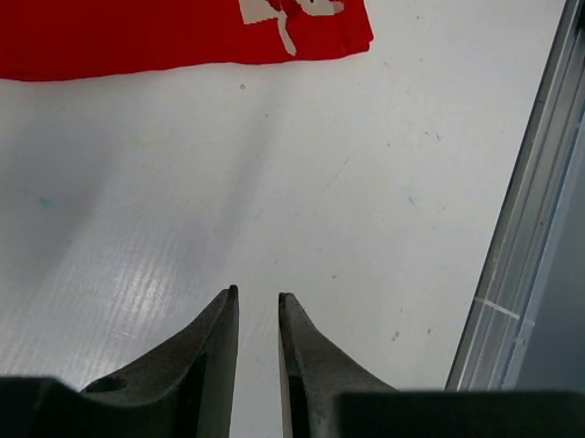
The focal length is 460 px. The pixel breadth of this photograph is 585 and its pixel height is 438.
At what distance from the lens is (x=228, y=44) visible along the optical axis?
264 mm

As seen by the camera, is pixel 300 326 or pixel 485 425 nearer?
pixel 485 425

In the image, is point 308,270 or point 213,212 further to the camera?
point 308,270

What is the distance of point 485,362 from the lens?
43.3cm

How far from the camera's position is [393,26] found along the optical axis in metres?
0.345

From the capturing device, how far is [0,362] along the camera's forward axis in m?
0.212

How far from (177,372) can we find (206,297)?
7.71 inches

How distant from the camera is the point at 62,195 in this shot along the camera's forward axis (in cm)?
22.5

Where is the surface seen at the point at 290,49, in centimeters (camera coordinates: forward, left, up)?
(28.8, 0.1, 10.4)

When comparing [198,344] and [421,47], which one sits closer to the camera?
[198,344]

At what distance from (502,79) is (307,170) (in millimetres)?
234

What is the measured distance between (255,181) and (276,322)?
0.094 metres

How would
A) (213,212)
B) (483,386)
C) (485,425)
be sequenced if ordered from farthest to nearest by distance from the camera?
(483,386), (213,212), (485,425)

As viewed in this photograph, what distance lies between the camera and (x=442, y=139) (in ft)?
1.255

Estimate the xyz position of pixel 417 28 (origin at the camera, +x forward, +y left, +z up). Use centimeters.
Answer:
(36.0, -9.6, 14.5)

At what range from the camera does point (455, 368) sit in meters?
0.410

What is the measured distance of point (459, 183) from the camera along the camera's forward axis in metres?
0.398

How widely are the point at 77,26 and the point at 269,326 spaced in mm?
201

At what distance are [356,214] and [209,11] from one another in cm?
16.5

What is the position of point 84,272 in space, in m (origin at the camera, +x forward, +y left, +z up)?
(0.232, 0.109, -0.028)

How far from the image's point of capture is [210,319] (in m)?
0.111

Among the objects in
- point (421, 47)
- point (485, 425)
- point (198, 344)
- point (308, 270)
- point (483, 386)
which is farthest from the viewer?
point (483, 386)

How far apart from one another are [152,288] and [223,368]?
16.1 cm
